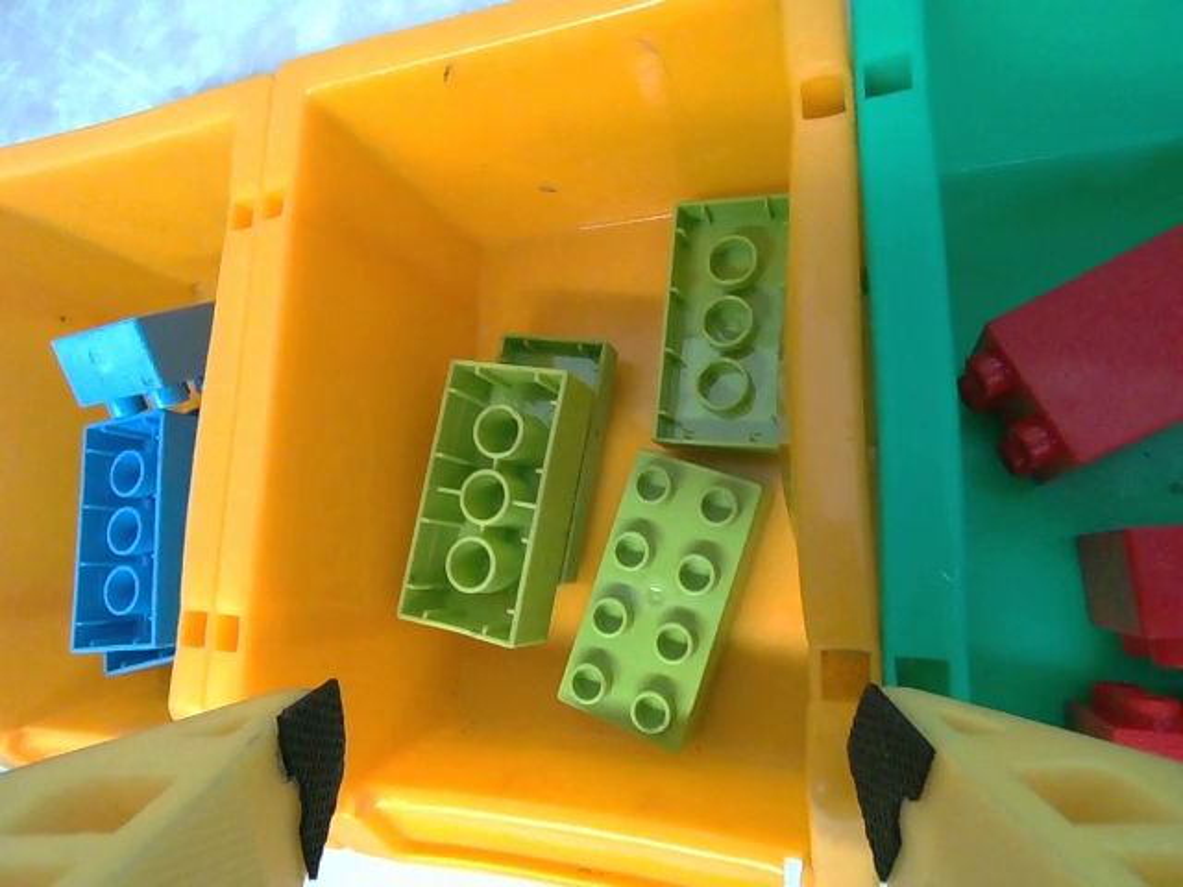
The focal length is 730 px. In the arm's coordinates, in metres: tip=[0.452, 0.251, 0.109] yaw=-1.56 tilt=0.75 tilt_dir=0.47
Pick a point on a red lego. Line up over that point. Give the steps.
Red lego: pixel (1078, 368)
Spot straight below the gripper: (738, 667)
Error right in the image ≈ 0.073 m
Error up in the image ≈ 0.058 m
Image right, in the arm's axes = (cos(yaw), sin(yaw)) = (cos(-1.56), sin(-1.56)) = (0.011, -1.000)
Image up, in the arm's axes = (-sin(yaw), cos(yaw)) = (1.000, 0.011)
Move = error right × image right + error up × image up = 0.073 × (0.011, -1.000) + 0.058 × (1.000, 0.011) = (0.059, -0.072) m
New position = tip + move = (0.452, 0.251) + (0.059, -0.072) = (0.511, 0.179) m
Distance to move = √(0.059² + (-0.072)²) = 0.093 m
Lined up before moving (within 0.02 m)? 0.093 ≥ 0.02, so no
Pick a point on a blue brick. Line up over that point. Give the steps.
Blue brick: pixel (137, 364)
Spot straight below the gripper: (738, 667)
Error right in the image ≈ -0.145 m
Error up in the image ≈ 0.079 m
Image right, in the arm's axes = (cos(yaw), sin(yaw)) = (cos(-1.56), sin(-1.56)) = (0.011, -1.000)
Image up, in the arm's axes = (-sin(yaw), cos(yaw)) = (1.000, 0.011)
Move = error right × image right + error up × image up = -0.145 × (0.011, -1.000) + 0.079 × (1.000, 0.011) = (0.077, 0.146) m
New position = tip + move = (0.452, 0.251) + (0.077, 0.146) = (0.529, 0.397) m
Distance to move = √(0.077² + 0.146²) = 0.165 m
Lined up before moving (within 0.02 m)? 0.165 ≥ 0.02, so no
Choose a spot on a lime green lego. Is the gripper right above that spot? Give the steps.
Lime green lego: pixel (671, 573)
Spot straight below the gripper: (738, 667)
Error right in the image ≈ -0.011 m
Error up in the image ≈ 0.022 m
Image right, in the arm's axes = (cos(yaw), sin(yaw)) = (cos(-1.56), sin(-1.56)) = (0.011, -1.000)
Image up, in the arm's axes = (-sin(yaw), cos(yaw)) = (1.000, 0.011)
Move = error right × image right + error up × image up = -0.011 × (0.011, -1.000) + 0.022 × (1.000, 0.011) = (0.022, 0.011) m
New position = tip + move = (0.452, 0.251) + (0.022, 0.011) = (0.474, 0.262) m
Distance to move = √(0.022² + 0.011²) = 0.025 m
Lined up (within 0.02 m)? 0.025 ≥ 0.02, so no
